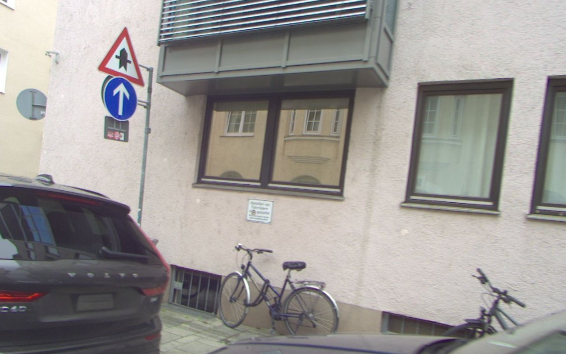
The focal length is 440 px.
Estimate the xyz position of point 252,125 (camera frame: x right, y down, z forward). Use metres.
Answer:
(-0.46, -0.73, 6.56)

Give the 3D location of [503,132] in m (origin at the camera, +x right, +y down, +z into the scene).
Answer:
(2.26, -0.43, 4.83)

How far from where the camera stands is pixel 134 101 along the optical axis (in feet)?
20.9

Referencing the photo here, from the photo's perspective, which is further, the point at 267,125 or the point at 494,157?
the point at 267,125

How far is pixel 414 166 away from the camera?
16.8 feet

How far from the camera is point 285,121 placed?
248 inches

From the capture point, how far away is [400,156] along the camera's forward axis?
5169mm

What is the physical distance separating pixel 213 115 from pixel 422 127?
3.01 meters

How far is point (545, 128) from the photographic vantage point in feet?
15.3

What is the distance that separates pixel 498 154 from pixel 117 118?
4834 millimetres

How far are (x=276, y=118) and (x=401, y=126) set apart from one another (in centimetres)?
165

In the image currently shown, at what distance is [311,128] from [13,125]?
13.2 metres

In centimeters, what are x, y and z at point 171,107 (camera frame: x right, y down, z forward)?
(-174, -103, 677)

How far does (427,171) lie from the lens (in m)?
5.39

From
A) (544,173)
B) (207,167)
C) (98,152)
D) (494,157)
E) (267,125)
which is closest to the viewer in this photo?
(544,173)

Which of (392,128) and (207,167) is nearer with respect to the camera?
(392,128)

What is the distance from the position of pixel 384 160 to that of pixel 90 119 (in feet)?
17.1

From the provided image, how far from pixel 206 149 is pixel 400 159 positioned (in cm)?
276

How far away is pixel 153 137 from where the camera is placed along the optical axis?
679 cm

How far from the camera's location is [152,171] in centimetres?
678

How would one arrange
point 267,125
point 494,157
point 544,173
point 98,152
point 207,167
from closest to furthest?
point 544,173, point 494,157, point 267,125, point 207,167, point 98,152

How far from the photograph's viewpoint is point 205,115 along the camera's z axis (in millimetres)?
6546

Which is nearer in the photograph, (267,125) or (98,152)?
(267,125)
